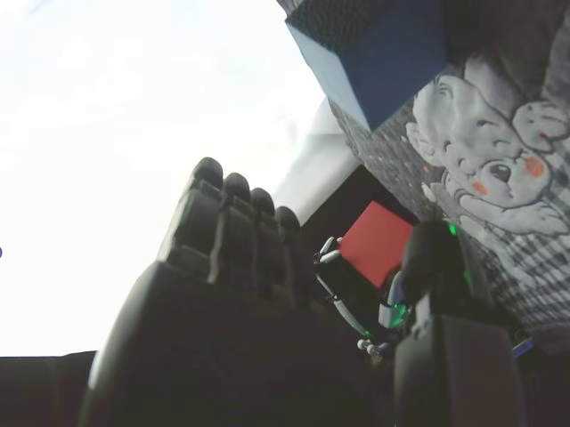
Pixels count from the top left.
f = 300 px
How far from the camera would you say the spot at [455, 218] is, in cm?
28.2
